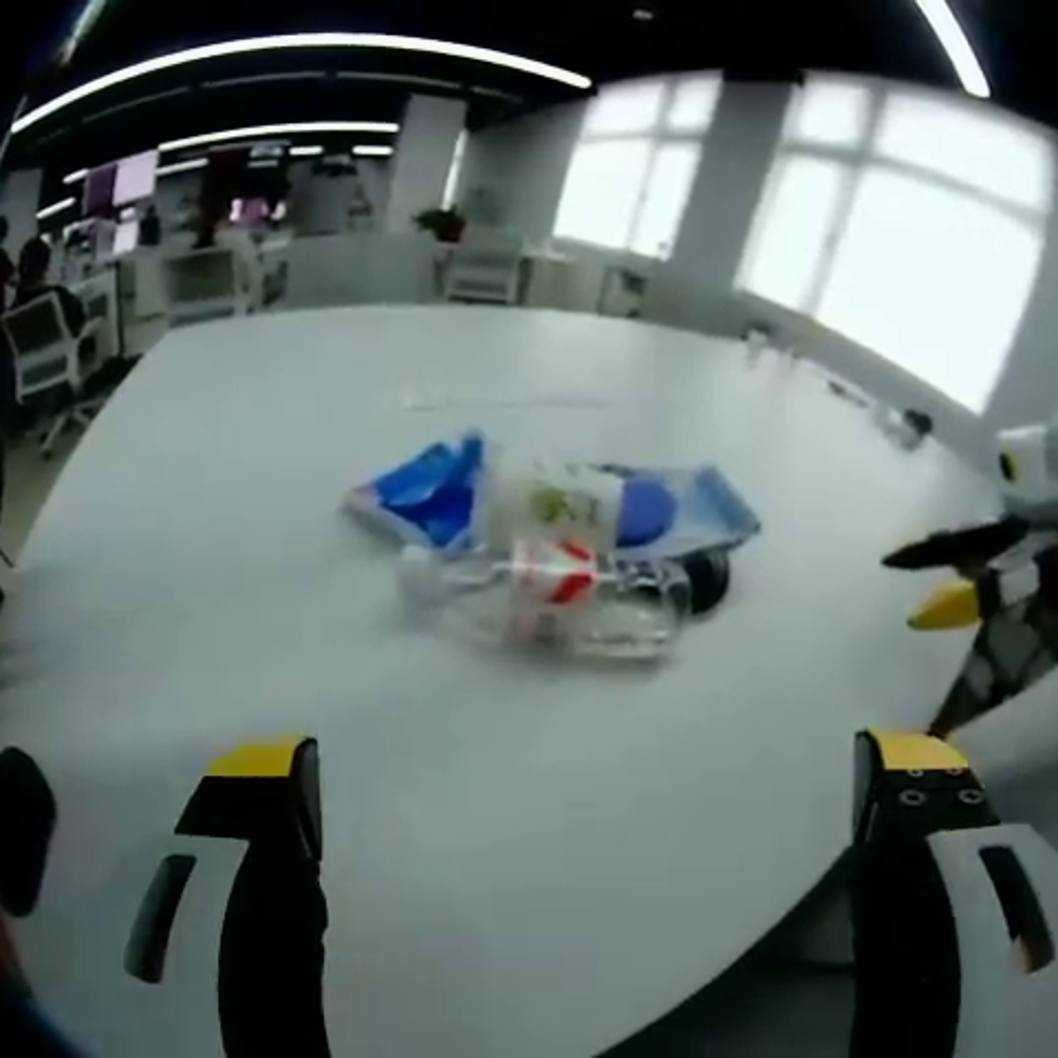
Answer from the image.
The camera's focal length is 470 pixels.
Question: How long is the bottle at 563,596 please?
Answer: 7 inches

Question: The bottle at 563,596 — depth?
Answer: 10 inches

